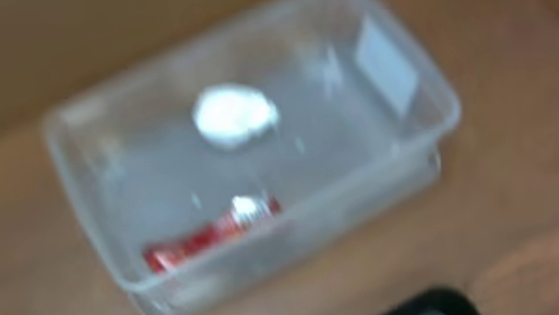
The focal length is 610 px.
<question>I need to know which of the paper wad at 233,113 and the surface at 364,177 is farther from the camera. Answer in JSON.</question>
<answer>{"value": "paper wad at 233,113"}</answer>
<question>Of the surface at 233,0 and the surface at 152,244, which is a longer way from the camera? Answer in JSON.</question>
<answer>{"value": "surface at 233,0"}</answer>
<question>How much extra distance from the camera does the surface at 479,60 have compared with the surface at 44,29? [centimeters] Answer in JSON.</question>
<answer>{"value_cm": 11.7}</answer>
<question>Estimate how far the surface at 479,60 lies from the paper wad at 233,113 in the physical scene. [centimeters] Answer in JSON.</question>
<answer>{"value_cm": 26.9}</answer>
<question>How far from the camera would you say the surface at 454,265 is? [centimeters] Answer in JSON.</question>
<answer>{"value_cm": 57.4}</answer>
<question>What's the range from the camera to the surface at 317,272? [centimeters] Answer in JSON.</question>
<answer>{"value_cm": 56.8}</answer>
